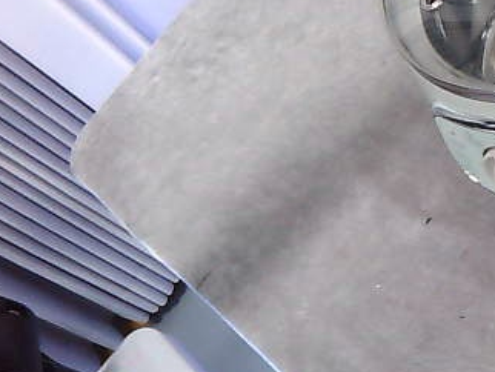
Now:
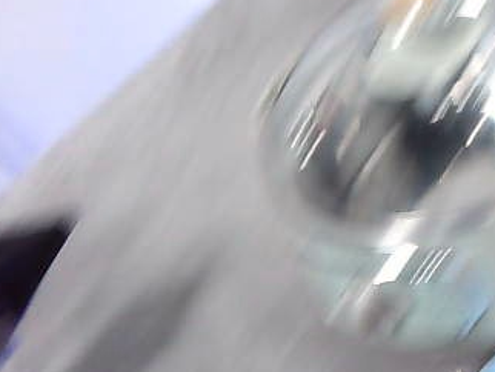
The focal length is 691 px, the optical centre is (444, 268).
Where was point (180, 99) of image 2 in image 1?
out of view
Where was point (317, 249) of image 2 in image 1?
[449, 115]
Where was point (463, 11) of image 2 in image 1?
out of view
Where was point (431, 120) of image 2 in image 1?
out of view
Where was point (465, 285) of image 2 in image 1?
out of view
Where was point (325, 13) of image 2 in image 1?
out of view
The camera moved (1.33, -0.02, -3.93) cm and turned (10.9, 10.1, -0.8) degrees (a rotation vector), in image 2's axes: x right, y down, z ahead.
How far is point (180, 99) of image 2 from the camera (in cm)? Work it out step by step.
In image 1: out of view, so can't triangulate
Depth by eye ≈ 77.6 cm
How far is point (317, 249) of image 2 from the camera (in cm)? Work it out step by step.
In image 1: (449, 115)
Lens distortion: small
With the camera's turn undone = (449, 115) rotated by (-10.9, -10.1, 0.8) degrees = (328, 247)
Disparity in x = 328 - 317 = 11 px
Pixels from centre = 328 - 444 = -116 px
Depth = (focal length * move right - pixels from centre * move ahead) / disparity = (691 * 1.33 - (-116) * (-3.93)) / 11 = (919.03 - 455.88) / 11 = 463.15 / 11 = 42.1 cm
